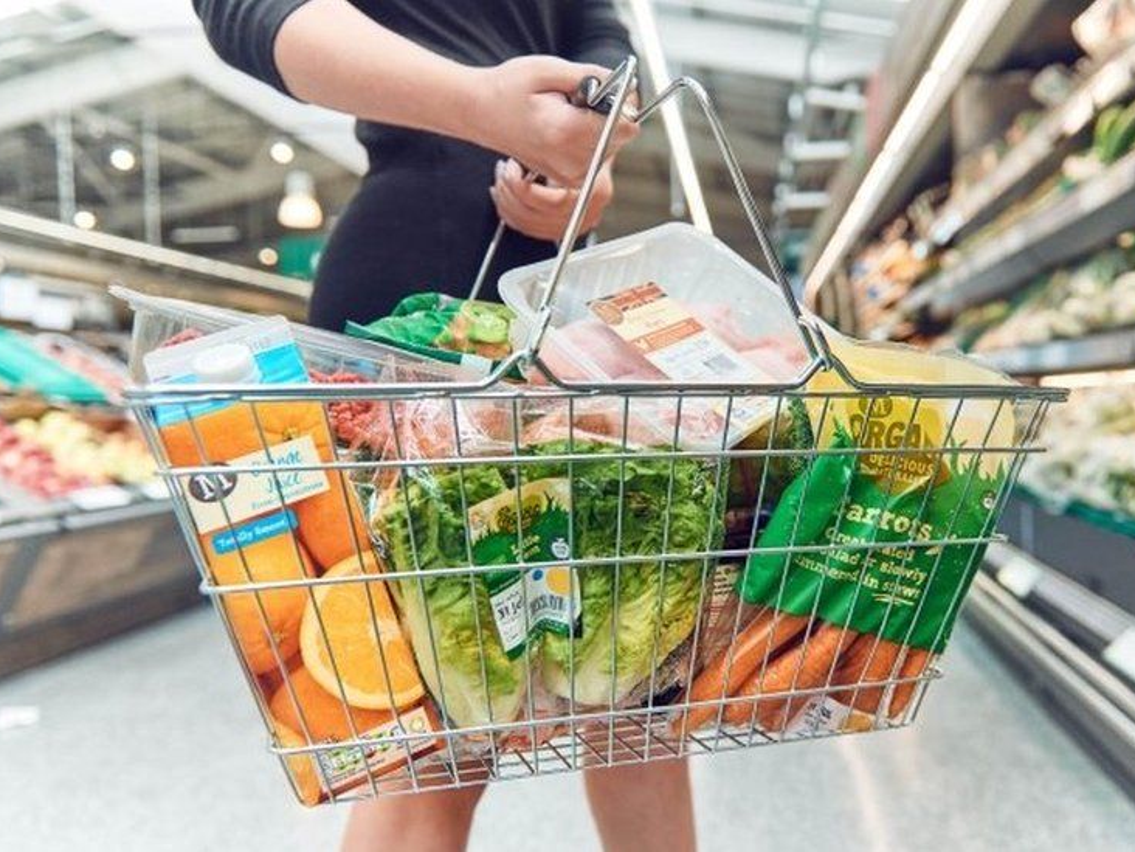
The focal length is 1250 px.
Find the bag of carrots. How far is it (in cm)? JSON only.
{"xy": [861, 553], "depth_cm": 60.8}
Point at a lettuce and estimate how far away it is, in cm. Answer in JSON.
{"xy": [608, 590], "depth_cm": 58.7}
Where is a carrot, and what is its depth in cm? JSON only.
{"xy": [737, 666], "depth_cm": 61.6}
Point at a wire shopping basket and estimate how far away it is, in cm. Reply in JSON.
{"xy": [586, 540], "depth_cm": 57.9}
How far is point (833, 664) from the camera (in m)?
0.616
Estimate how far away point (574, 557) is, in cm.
57.2
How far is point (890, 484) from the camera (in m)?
0.605
